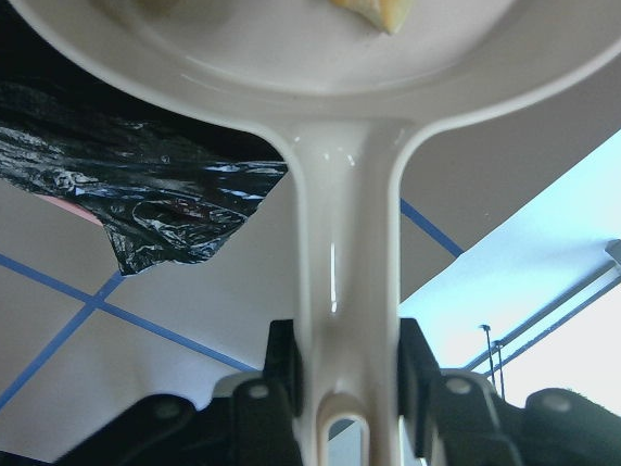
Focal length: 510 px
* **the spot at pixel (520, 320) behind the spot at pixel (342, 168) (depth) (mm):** 1593
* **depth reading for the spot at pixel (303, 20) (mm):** 194
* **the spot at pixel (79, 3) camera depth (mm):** 164
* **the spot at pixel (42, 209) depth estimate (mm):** 374
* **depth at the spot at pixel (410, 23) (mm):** 196
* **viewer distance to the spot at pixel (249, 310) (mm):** 475
